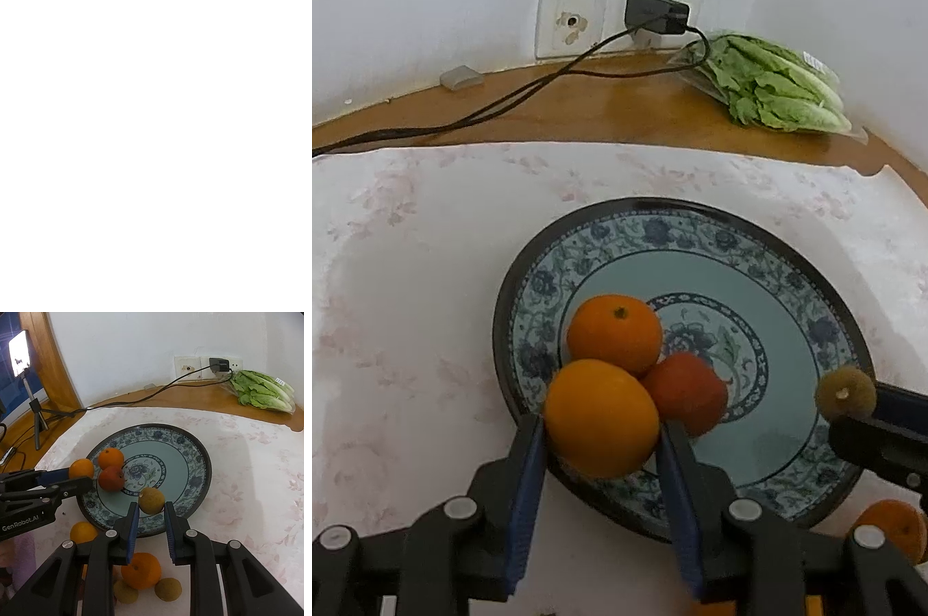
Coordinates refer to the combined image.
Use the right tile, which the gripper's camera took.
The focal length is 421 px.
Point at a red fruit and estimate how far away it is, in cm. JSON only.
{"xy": [687, 392], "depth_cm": 13.7}
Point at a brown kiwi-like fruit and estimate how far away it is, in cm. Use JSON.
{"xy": [847, 393], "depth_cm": 13.3}
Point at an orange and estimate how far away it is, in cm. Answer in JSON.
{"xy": [602, 417], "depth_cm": 10.8}
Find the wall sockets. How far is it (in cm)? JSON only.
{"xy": [571, 21], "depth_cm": 37.4}
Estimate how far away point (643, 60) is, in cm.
44.7
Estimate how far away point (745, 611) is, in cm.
5.3
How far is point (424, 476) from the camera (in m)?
0.133
